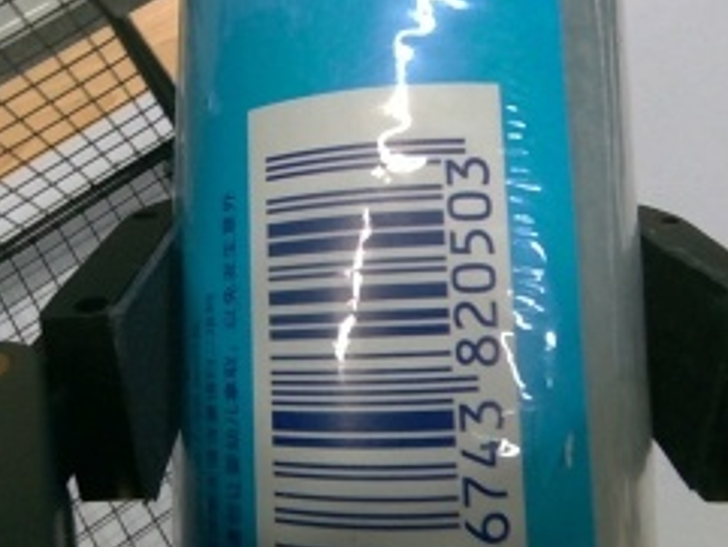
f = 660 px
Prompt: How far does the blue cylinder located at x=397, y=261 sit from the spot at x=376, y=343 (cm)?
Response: 0.9 cm

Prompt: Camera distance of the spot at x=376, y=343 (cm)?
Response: 6.8 cm

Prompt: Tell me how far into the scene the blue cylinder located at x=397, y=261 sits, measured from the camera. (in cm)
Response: 6.8 cm

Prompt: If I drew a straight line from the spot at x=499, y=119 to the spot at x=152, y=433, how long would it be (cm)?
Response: 5.6 cm

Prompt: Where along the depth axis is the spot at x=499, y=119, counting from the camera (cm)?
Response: 7.0 cm

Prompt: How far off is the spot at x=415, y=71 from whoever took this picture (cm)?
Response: 7.0 cm

